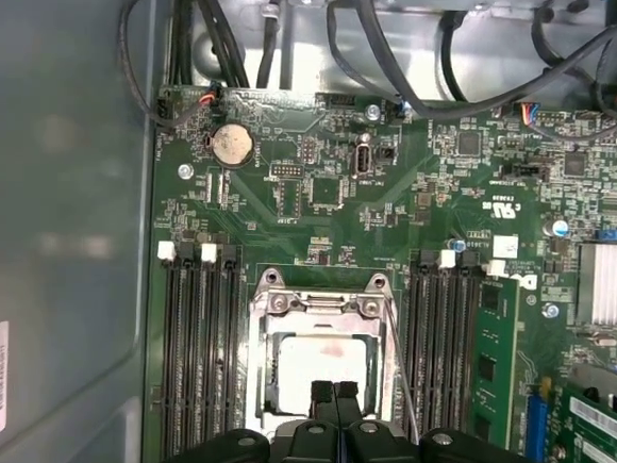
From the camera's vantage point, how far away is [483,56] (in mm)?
235

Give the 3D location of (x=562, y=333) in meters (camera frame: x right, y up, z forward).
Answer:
(0.135, -0.054, 0.222)

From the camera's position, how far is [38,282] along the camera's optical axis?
0.126 metres

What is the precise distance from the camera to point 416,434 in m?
0.212

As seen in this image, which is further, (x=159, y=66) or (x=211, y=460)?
(x=159, y=66)

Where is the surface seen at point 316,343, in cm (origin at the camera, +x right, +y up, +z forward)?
(0.4, -5.6, 20.9)

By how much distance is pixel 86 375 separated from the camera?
0.159 m

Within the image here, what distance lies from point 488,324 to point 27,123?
200 mm

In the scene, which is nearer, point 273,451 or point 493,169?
point 273,451

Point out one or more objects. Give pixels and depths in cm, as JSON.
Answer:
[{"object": "silvery cpu cover", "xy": [318, 306], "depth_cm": 21.2}, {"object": "grey case wall", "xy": [59, 189], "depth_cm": 13.4}, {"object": "green card", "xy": [496, 349], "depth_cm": 19.7}, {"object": "lever", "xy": [404, 379], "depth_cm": 21.5}]

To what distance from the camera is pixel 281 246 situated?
0.712 feet

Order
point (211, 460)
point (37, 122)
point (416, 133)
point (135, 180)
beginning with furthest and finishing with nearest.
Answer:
point (416, 133) > point (135, 180) > point (37, 122) > point (211, 460)

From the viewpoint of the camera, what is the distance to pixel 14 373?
0.117 m

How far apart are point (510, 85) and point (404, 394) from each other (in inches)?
7.02

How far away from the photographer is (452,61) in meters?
0.233

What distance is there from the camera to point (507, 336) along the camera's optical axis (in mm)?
191

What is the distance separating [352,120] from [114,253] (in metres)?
0.131

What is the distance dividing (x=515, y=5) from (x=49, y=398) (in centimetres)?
28.9
